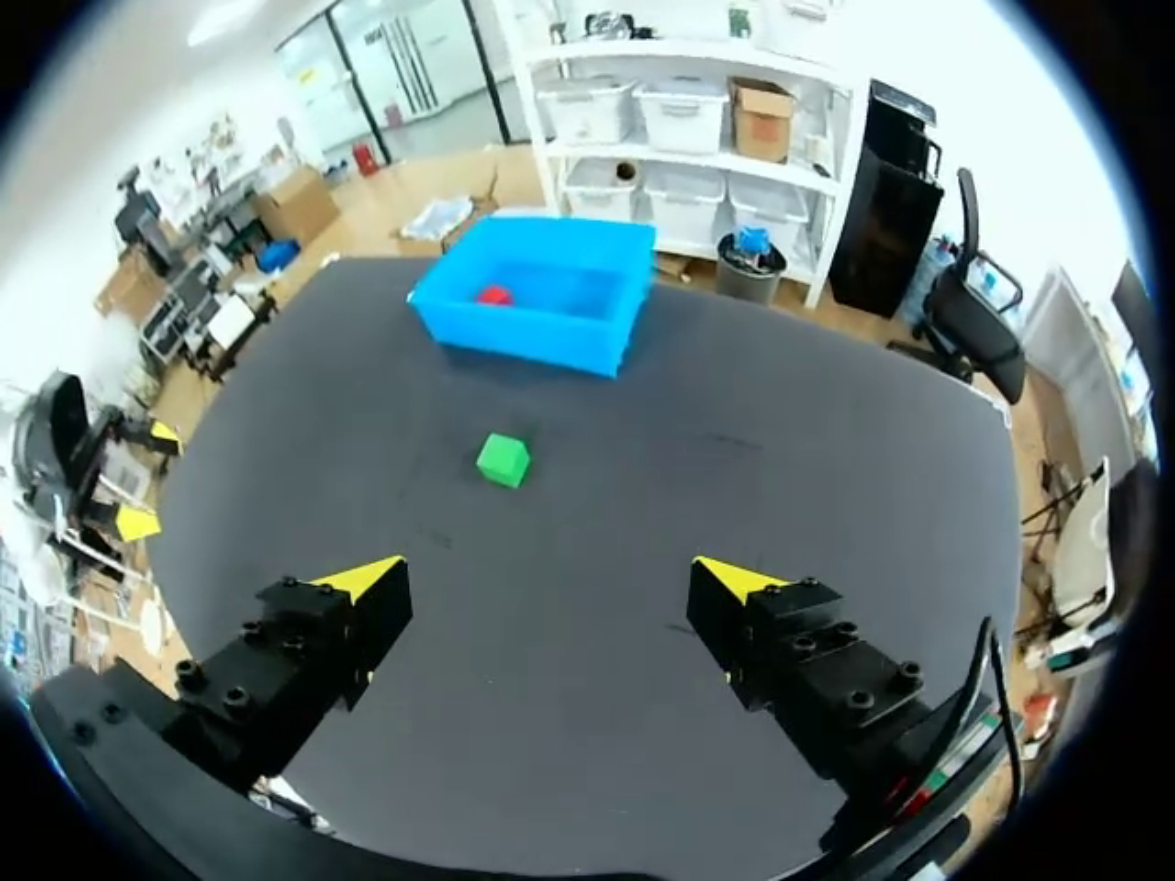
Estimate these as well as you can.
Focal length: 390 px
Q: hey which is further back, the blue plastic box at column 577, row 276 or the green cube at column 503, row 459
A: blue plastic box
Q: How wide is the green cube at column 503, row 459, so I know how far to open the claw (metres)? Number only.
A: 0.038
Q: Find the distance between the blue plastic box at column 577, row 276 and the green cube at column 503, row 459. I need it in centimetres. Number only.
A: 25.8
